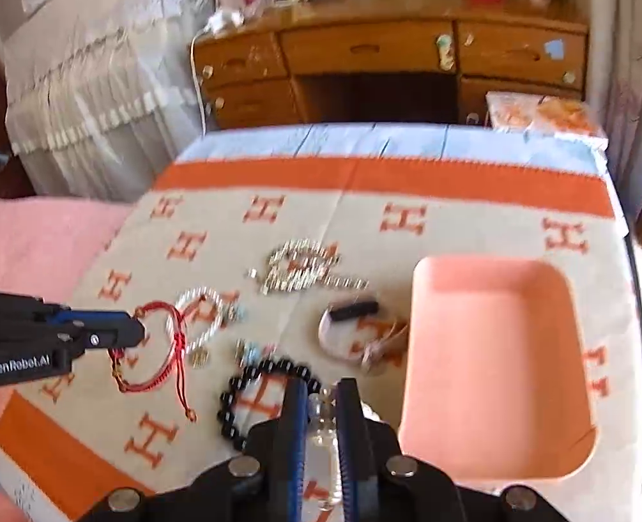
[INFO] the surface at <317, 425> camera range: 11.9cm
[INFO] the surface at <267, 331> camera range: 34.3cm
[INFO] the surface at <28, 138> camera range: 167.6cm
